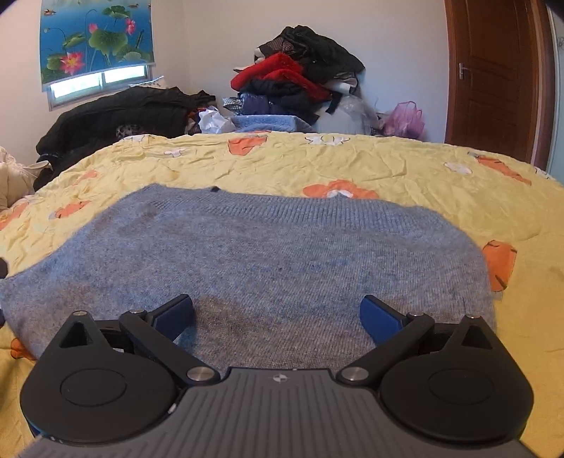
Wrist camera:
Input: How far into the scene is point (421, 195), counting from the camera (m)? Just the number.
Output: 0.30
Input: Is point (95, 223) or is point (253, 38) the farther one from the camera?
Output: point (253, 38)
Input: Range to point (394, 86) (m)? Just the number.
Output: 1.78
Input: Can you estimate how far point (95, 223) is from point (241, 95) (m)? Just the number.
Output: 1.66
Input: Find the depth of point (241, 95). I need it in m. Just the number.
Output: 1.61
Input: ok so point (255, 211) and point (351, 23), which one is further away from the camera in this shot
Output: point (351, 23)
